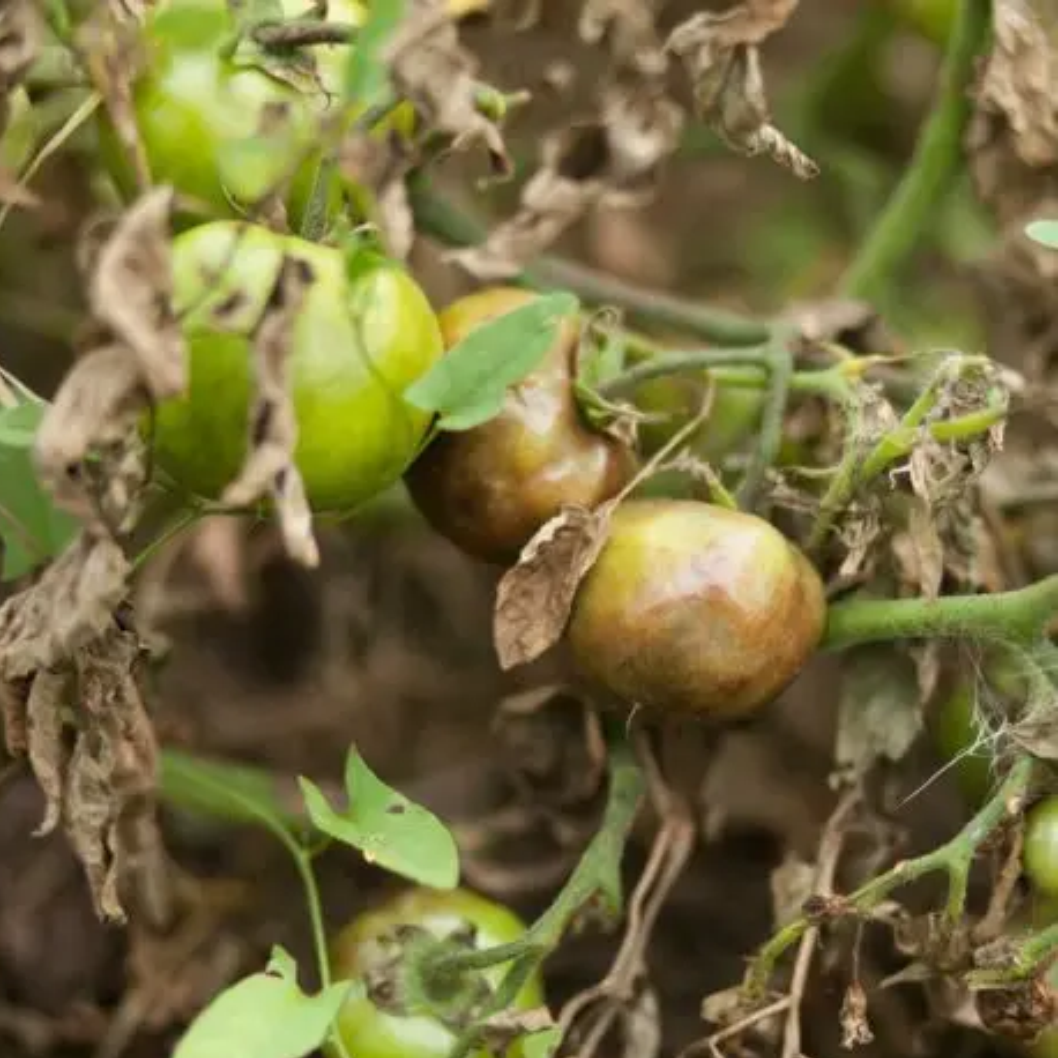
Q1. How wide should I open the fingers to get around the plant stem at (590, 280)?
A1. ~0.7cm

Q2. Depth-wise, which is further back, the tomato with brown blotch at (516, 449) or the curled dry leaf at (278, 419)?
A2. The tomato with brown blotch

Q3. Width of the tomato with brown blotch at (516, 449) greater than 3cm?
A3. Yes

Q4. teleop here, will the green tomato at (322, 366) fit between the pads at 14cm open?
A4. Yes

